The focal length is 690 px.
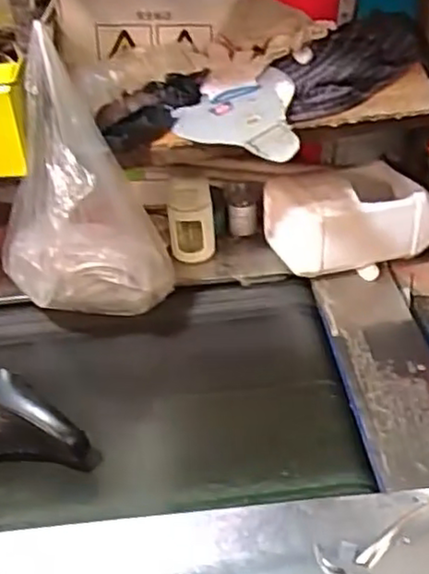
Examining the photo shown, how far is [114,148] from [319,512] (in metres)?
0.543

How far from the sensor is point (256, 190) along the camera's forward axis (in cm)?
125.4

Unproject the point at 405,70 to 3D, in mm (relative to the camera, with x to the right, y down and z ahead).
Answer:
(288, -323, 1063)

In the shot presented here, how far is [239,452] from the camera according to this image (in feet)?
2.819

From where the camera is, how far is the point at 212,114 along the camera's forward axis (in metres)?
0.998

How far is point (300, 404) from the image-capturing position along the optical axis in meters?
0.915

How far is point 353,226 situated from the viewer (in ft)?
3.600

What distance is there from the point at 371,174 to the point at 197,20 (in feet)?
1.305

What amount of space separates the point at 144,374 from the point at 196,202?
0.309 m

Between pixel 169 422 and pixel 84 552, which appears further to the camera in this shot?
pixel 169 422

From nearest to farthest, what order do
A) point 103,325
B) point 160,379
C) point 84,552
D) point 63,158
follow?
point 84,552, point 63,158, point 160,379, point 103,325

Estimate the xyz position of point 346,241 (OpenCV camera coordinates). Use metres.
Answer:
(0.209, -0.071, 1.103)

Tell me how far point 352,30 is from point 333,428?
58.2cm

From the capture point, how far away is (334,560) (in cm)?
69.5

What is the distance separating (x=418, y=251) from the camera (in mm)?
1163

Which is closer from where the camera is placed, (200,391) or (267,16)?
(200,391)

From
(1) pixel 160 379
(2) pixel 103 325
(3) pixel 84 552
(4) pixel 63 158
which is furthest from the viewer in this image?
(2) pixel 103 325

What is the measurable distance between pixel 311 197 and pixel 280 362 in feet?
0.933

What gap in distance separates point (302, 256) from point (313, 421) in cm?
32.5

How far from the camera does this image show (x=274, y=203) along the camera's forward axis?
1.170m

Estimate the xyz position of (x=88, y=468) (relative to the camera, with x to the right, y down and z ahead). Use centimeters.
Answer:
(-16.3, 23.4, 88.3)

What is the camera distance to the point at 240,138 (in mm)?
926

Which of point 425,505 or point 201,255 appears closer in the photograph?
point 425,505
